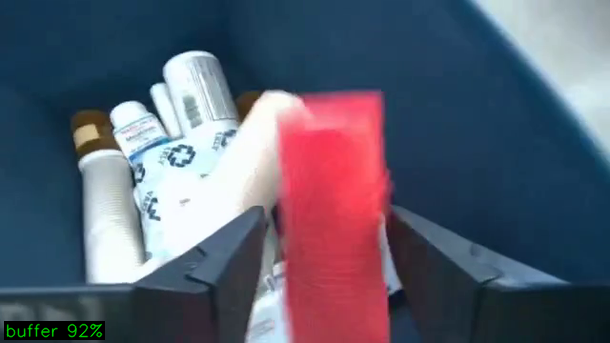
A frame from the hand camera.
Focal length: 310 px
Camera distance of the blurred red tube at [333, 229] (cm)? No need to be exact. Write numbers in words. ten centimetres
